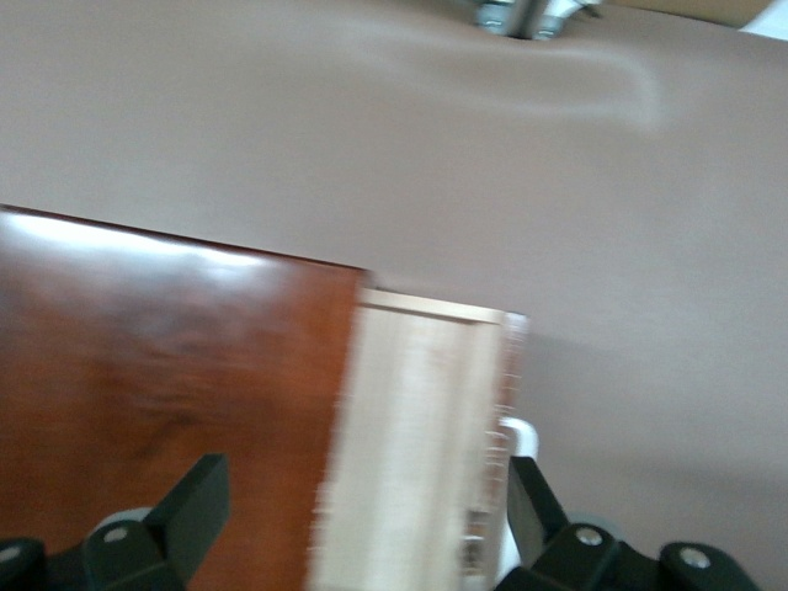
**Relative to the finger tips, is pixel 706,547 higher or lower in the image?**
lower

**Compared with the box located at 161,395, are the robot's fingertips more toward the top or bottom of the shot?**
bottom

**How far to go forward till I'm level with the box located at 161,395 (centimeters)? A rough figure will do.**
14 cm

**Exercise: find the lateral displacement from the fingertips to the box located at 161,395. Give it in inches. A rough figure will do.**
6 in left

